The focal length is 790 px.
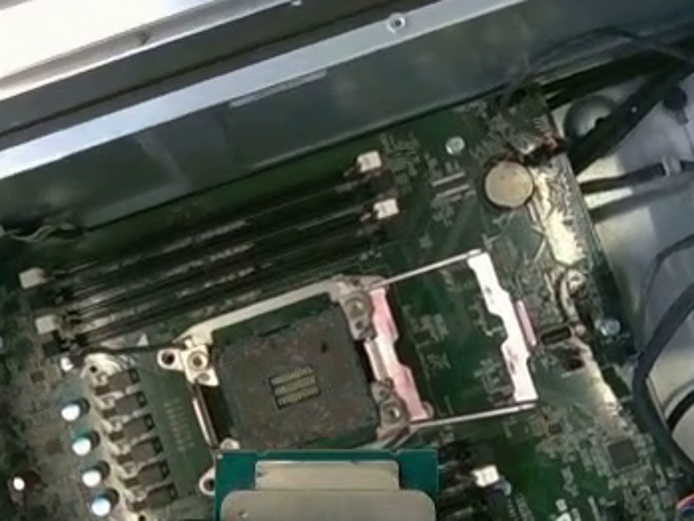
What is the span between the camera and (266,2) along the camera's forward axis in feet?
1.195

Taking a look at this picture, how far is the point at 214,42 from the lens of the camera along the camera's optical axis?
190 mm

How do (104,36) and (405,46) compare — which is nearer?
(405,46)

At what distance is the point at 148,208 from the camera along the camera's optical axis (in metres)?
0.337

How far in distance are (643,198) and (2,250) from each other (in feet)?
0.915

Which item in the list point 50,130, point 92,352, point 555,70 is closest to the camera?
point 50,130

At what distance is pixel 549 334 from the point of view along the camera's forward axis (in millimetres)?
330

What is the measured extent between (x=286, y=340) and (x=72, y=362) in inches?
3.58

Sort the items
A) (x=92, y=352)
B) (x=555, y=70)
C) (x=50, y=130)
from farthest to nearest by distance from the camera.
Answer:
(x=555, y=70), (x=92, y=352), (x=50, y=130)

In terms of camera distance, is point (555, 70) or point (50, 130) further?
point (555, 70)

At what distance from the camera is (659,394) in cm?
35.8

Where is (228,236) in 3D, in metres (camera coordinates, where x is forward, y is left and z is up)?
(0.335, 0.051, 0.010)

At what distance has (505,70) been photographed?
12.59 inches

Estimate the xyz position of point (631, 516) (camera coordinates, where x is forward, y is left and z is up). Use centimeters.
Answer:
(34.1, -11.8, -10.7)

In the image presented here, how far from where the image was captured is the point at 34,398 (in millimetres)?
327

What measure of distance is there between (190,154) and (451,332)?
0.137 meters

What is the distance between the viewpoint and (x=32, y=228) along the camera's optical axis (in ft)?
1.010

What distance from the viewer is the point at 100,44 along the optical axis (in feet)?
1.182

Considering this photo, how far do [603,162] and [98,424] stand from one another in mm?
251

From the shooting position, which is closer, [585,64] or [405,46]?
[405,46]

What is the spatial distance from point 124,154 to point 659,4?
0.206 meters

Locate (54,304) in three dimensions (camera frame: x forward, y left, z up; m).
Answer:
(0.319, 0.121, -0.018)

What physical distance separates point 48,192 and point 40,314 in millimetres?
67
